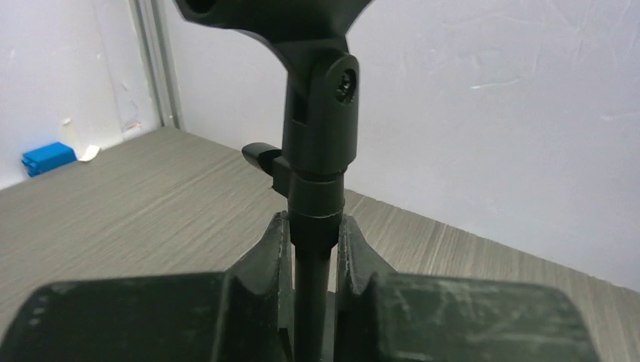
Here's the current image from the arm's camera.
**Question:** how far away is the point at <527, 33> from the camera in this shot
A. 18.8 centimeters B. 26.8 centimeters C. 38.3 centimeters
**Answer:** B.

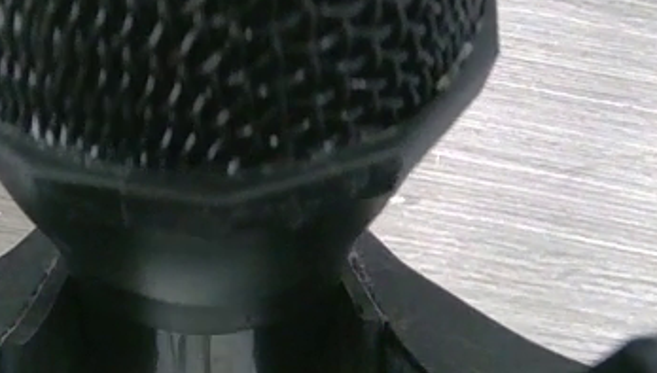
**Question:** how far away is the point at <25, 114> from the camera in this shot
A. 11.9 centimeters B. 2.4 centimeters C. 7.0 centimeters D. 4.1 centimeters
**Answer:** C.

